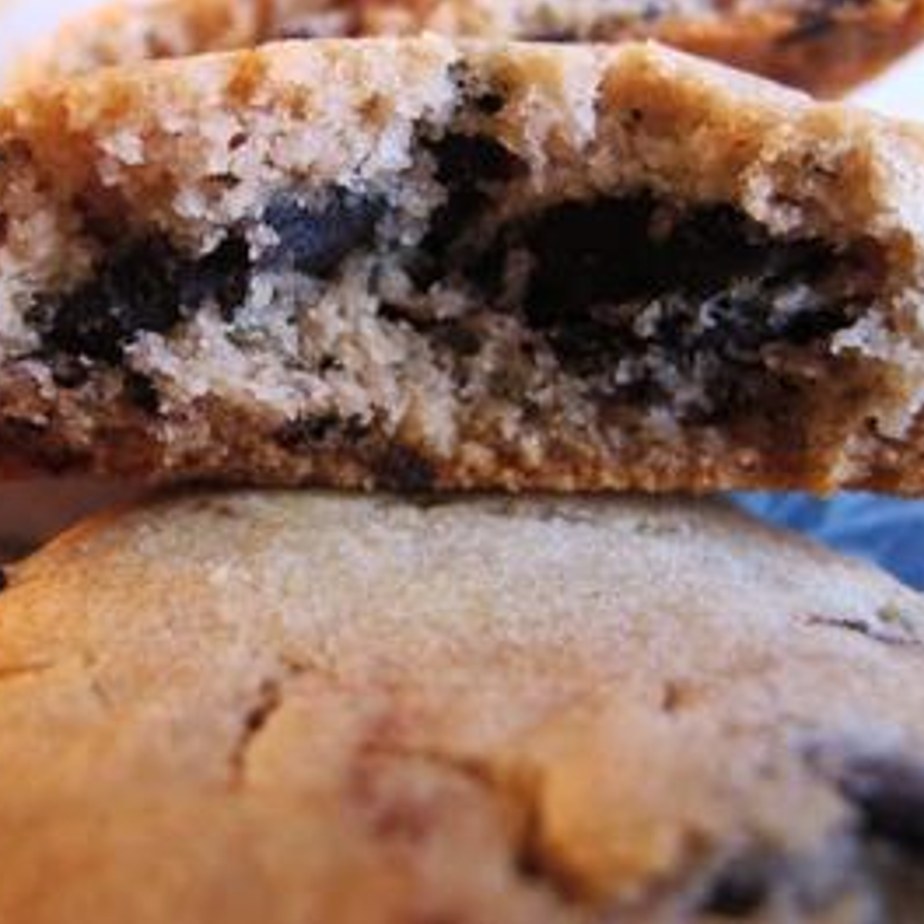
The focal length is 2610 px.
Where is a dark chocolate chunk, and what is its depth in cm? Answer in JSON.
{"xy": [141, 295], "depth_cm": 13.0}
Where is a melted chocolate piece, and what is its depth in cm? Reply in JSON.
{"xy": [663, 264], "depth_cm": 13.0}
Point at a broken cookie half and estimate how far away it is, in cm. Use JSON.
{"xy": [474, 292], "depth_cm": 13.3}
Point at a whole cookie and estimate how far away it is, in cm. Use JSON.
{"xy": [435, 736], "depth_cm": 11.1}
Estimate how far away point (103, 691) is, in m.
0.116
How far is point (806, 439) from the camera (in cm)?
13.3
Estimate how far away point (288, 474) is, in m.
0.135
